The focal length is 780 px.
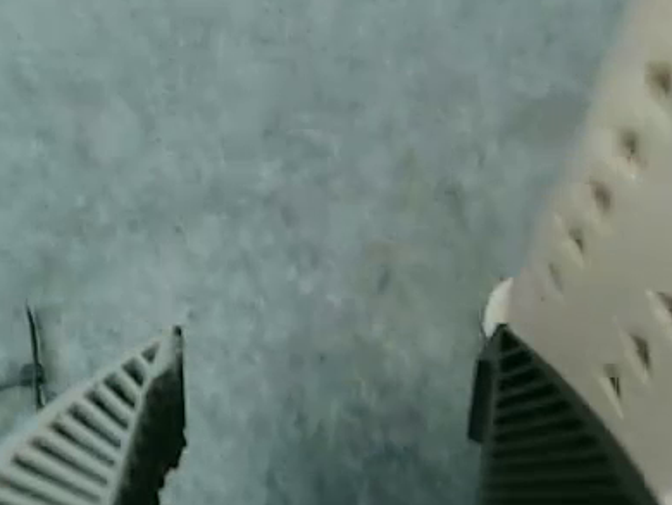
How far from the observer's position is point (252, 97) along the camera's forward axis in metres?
0.28

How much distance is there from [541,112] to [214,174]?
121 millimetres

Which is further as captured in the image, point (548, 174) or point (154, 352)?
point (548, 174)

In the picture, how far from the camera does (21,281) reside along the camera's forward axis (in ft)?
0.75

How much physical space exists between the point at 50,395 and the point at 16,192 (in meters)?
0.07

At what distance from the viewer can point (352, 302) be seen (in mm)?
236

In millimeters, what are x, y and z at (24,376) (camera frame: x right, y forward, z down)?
(-86, 211, 35)

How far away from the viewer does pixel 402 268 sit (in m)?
0.24

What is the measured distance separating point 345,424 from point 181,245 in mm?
75

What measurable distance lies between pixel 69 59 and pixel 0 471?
22.0 centimetres

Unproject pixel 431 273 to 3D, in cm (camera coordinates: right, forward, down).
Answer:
(2.9, 24.4, 0.6)

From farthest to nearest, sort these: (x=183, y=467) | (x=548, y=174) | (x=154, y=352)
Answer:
1. (x=548, y=174)
2. (x=183, y=467)
3. (x=154, y=352)

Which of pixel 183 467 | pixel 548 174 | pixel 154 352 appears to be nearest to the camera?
pixel 154 352

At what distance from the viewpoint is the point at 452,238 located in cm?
25.2

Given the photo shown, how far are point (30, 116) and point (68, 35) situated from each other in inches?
1.68

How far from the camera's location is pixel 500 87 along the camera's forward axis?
29.4 cm

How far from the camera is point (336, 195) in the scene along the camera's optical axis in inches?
10.08

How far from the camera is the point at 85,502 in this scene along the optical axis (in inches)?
3.46

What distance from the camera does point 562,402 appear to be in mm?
108

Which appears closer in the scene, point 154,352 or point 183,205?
point 154,352

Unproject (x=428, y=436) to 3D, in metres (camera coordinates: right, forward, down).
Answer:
(0.024, 0.216, 0.049)

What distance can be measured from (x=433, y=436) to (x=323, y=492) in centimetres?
3.4

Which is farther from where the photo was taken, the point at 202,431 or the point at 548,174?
the point at 548,174
